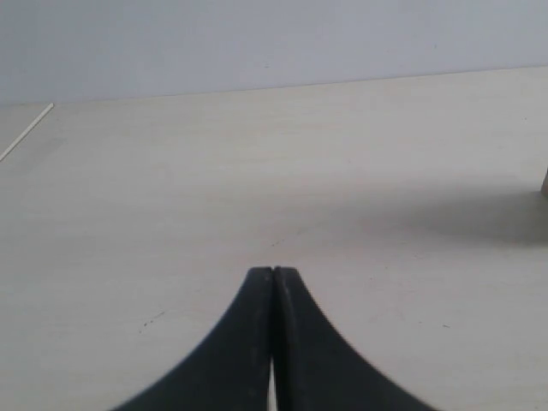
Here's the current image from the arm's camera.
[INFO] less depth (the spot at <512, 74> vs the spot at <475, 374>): The spot at <475, 374>
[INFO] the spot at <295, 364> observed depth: 7.2 centimeters
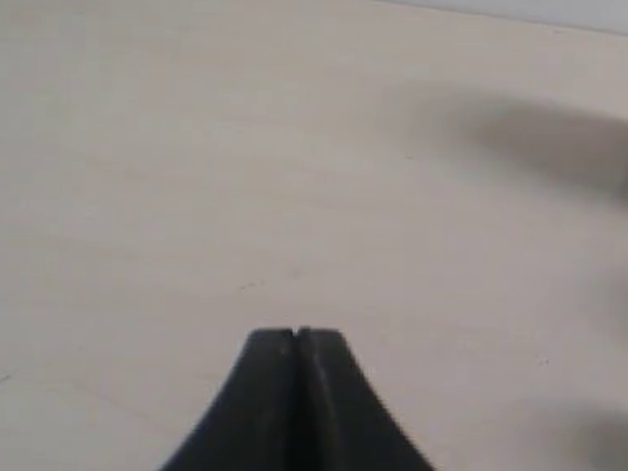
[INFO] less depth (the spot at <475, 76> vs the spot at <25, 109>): The spot at <25, 109>
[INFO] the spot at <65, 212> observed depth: 41.0 centimeters
